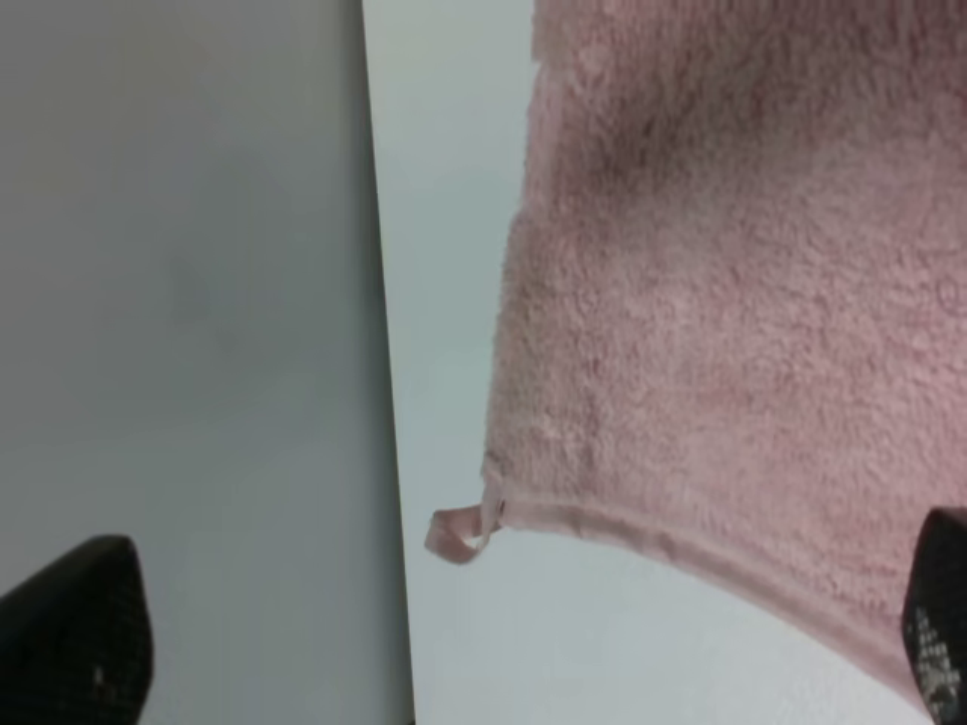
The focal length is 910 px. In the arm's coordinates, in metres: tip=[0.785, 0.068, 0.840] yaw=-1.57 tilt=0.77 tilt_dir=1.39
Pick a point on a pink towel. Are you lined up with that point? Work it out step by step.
Pink towel: pixel (730, 391)
Going straight down, the gripper lands at: (734, 470)
Gap right in the image ≈ -0.002 m
Gap up in the image ≈ 0.015 m
Image right, in the arm's axes = (cos(yaw), sin(yaw)) = (cos(-1.57), sin(-1.57)) = (0.001, -1.000)
Image up, in the arm's axes = (-sin(yaw), cos(yaw)) = (1.000, 0.001)
Move = gap right · image right + gap up · image up = -0.002 · (0.001, -1.000) + 0.015 · (1.000, 0.001) = (0.015, 0.002) m
Target = tip + move = (0.785, 0.068) + (0.015, 0.002) = (0.800, 0.070) m
Length of the move = √(0.015² + 0.002²) = 0.015 m
Lined up (within 0.02 m)? 0.015 < 0.02, so yes
